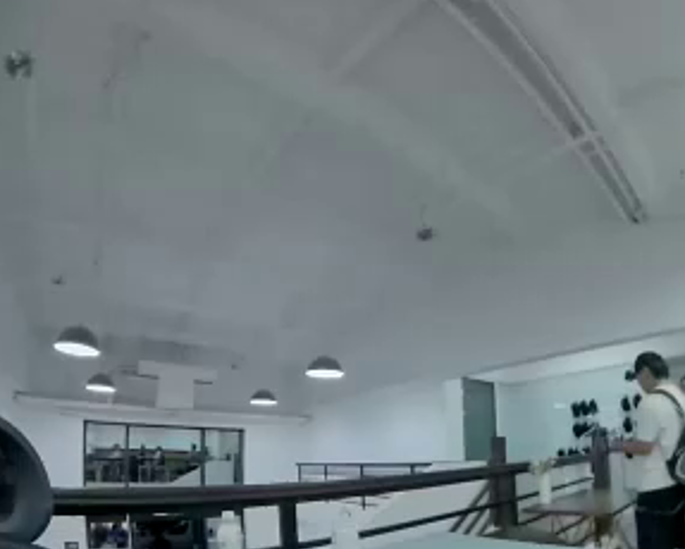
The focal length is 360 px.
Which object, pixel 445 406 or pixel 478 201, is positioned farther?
pixel 445 406

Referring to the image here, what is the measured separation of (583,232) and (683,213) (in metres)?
1.192

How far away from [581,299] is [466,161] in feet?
6.387

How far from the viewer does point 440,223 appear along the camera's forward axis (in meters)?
4.319

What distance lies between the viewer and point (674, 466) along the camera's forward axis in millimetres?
1193

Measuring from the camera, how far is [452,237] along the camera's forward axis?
4.589 metres

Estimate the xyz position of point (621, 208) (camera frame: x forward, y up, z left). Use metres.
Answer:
(3.087, 0.891, -2.715)

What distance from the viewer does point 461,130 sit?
3.141 metres

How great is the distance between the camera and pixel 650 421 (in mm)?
1435

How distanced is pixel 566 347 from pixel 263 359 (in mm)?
5655

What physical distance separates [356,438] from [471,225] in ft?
13.921

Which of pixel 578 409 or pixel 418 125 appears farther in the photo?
pixel 578 409

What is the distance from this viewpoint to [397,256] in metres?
5.141

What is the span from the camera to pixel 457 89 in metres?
2.793

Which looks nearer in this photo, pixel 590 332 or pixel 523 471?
pixel 523 471

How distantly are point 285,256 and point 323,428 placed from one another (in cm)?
337.7

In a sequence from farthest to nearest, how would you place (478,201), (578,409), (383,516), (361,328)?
(361,328) > (578,409) > (478,201) > (383,516)

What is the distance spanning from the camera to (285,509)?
124.9 centimetres

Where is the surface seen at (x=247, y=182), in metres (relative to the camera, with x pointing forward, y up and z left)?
(4.167, 0.948, 0.998)

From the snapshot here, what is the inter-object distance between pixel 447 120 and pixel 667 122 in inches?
71.38

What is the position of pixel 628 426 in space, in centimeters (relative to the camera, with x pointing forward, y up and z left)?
(374.0, -205.1, -401.6)

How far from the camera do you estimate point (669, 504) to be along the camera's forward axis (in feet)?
3.633

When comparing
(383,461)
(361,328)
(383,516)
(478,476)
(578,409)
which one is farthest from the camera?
(361,328)
